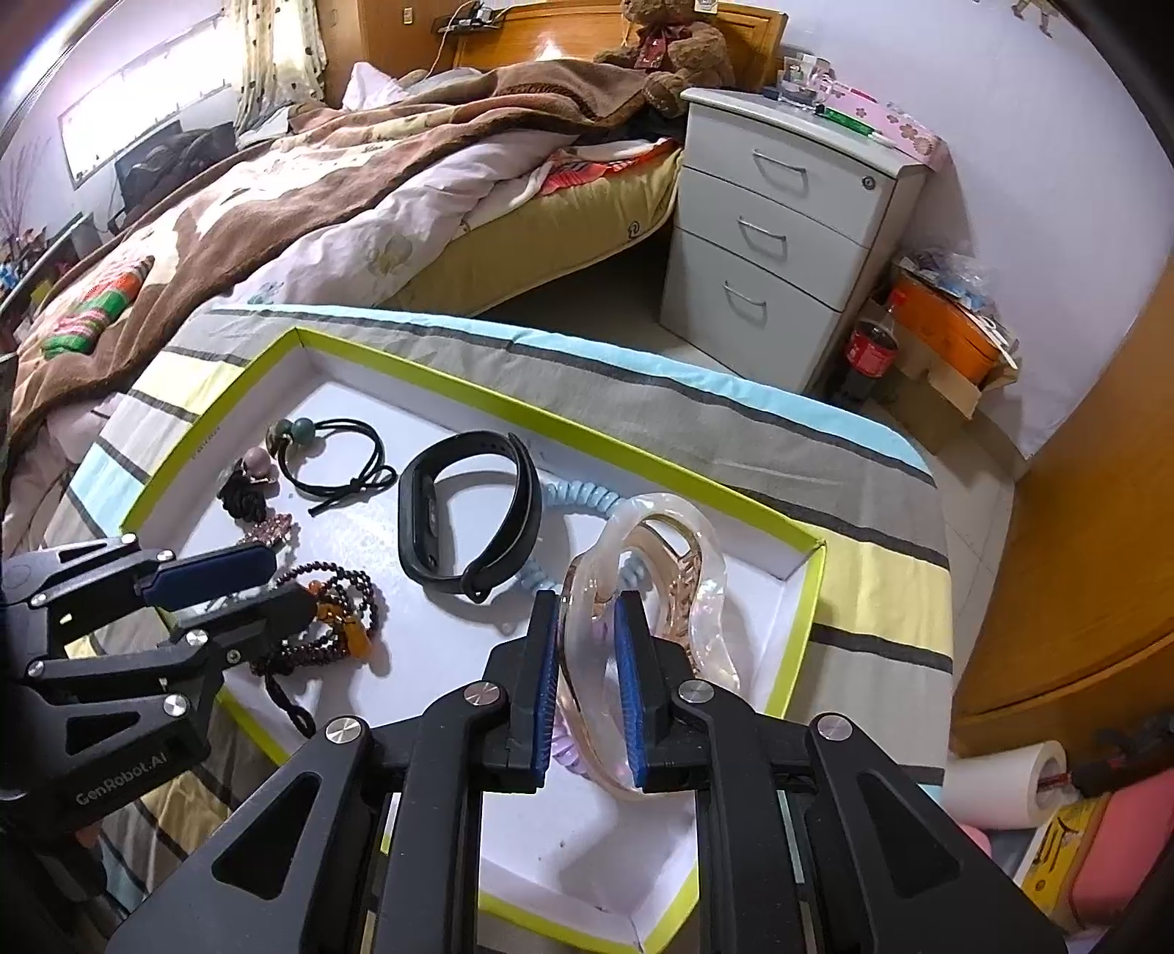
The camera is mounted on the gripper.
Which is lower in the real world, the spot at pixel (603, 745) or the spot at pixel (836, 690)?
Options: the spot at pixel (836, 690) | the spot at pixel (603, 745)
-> the spot at pixel (836, 690)
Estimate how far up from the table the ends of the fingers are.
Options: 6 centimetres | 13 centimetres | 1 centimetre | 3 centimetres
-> 3 centimetres
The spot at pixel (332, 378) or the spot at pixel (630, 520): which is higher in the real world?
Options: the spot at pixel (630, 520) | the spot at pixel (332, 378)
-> the spot at pixel (630, 520)
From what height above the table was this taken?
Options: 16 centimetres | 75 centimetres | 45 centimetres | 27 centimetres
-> 16 centimetres
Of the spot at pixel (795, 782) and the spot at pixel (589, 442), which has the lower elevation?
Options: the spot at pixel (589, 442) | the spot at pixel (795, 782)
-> the spot at pixel (589, 442)
